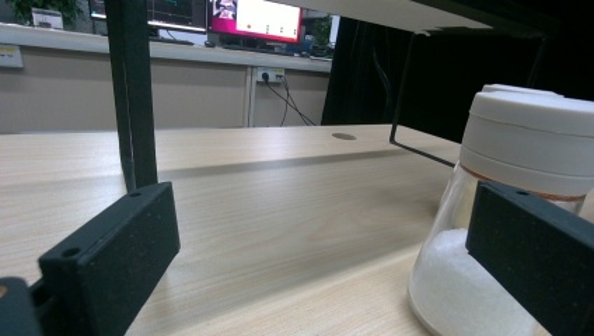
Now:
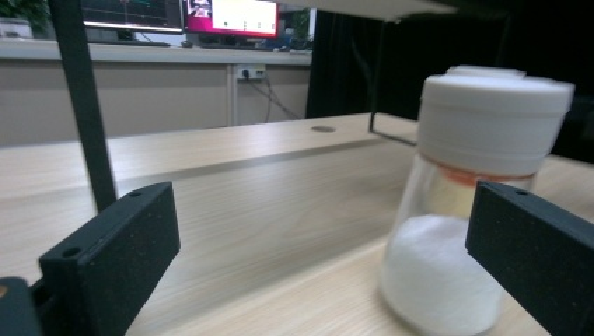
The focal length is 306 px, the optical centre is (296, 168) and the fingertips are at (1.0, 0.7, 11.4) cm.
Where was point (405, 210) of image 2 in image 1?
[442, 222]
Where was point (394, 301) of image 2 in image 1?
[423, 312]
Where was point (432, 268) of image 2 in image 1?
[468, 282]
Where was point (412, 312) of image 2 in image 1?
[444, 325]
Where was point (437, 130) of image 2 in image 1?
[480, 143]
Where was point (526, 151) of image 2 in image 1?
[572, 172]
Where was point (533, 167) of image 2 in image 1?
[581, 189]
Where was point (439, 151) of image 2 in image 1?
[481, 165]
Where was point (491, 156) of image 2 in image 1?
[536, 174]
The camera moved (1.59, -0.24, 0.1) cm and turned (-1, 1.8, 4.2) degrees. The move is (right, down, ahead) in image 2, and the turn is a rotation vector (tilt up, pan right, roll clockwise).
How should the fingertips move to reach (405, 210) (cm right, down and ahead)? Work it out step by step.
Match in image 1: (442, 222)
Lens distortion: small
With the camera's turn undone = (442, 222) rotated by (1, -1.8, -4.2) degrees = (433, 205)
Parallax in x = 433 - 405 = 28 px
Pixels from centre = 433 - 296 = 137 px
Depth = (focal length * move right - pixels from centre * move ahead) / parallax = (306 * 1.59 - 137 * 0.1) / 28 = (486.54 - 13.7) / 28 = 472.84 / 28 = 16.9 cm
Right of the camera = (x - centre x) * depth / focal length = (405 - 296) * 16.9 / 306 = 6.0 cm
Down from the camera = (y - centre y) * depth / focal length = (210 - 168) * 16.9 / 306 = 2.3 cm
From the fingertips = (right, down, depth) - fingertips = (6.0, 2.3, 16.9) - (1.0, 0.7, 11.4) = (5.0, 1.6, 5.5) cm
Would the fingertips close on that exact spot? no
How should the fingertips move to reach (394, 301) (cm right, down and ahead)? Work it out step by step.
Match in image 1: (423, 312)
Lens distortion: small
With the camera's turn undone = (423, 312) rotated by (1, -1.8, -4.2) degrees = (421, 295)
Parallax in x = 421 - 394 = 27 px
Pixels from centre = 421 - 296 = 125 px
Depth = (focal length * move right - pixels from centre * move ahead) / parallax = (306 * 1.59 - 125 * 0.1) / 27 = (486.54 - 12.5) / 27 = 474.04 / 27 = 17.6 cm
Right of the camera = (x - centre x) * depth / focal length = (394 - 296) * 17.6 / 306 = 5.6 cm
Down from the camera = (y - centre y) * depth / focal length = (301 - 168) * 17.6 / 306 = 7.6 cm
From the fingertips = (right, down, depth) - fingertips = (5.6, 7.6, 17.6) - (1.0, 0.7, 11.4) = (4.6, 6.9, 6.2) cm
Would the fingertips close on that exact spot? no
